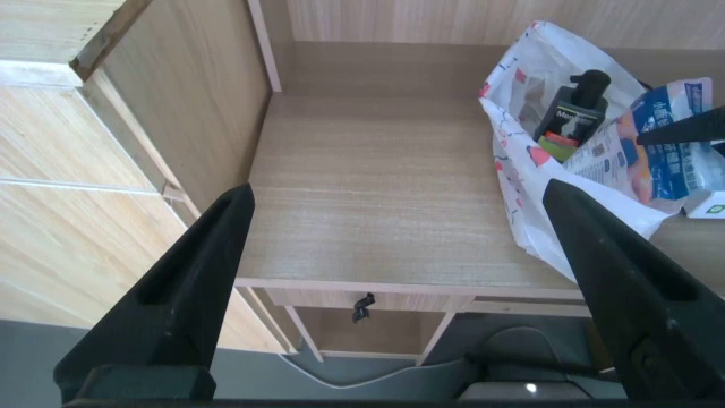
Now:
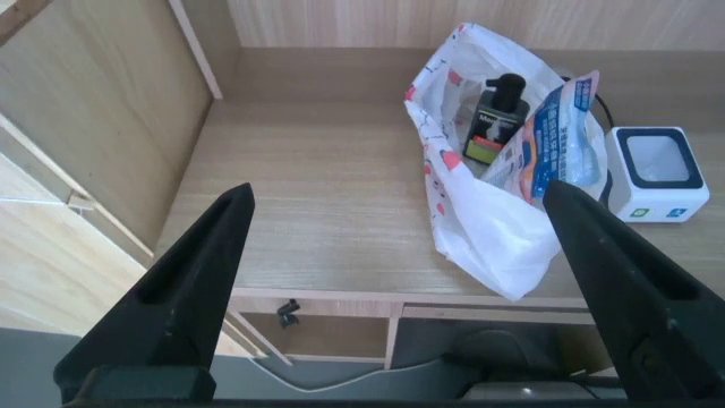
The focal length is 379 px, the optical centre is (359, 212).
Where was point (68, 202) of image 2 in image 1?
[163, 192]
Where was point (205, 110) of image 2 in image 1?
[265, 103]
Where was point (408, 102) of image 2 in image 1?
[483, 99]
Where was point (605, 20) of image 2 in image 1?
[662, 19]
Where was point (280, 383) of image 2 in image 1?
[311, 380]
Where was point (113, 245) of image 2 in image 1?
hidden
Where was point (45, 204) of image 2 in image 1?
[138, 194]
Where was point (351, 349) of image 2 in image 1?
[386, 345]
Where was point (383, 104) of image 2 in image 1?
[443, 100]
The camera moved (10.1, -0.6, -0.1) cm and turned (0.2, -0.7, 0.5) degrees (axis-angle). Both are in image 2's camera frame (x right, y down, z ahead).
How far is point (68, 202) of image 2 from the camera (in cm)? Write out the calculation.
Match in image 1: (163, 192)
Lens distortion: small
With the camera's turn undone = (163, 192) rotated by (-0.2, 0.7, -0.5) degrees = (169, 195)
Parallax in x = 169 - 68 = 101 px
Pixels from centre = 169 - 359 = -190 px
Depth = (focal length * move right - pixels from centre * move ahead) / parallax = (379 * 10.1 - (-190) * (-0.1)) / 101 = (3827.9 - 19) / 101 = 3808.9 / 101 = 37.7 cm
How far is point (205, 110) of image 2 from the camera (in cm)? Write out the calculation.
Match in image 1: (265, 103)
Lens distortion: small
With the camera's turn undone = (265, 103) rotated by (-0.2, 0.7, -0.5) degrees = (269, 106)
Parallax in x = 269 - 205 = 64 px
Pixels from centre = 269 - 359 = -90 px
Depth = (focal length * move right - pixels from centre * move ahead) / parallax = (379 * 10.1 - (-90) * (-0.1)) / 64 = (3827.9 - 9) / 64 = 3818.9 / 64 = 59.7 cm
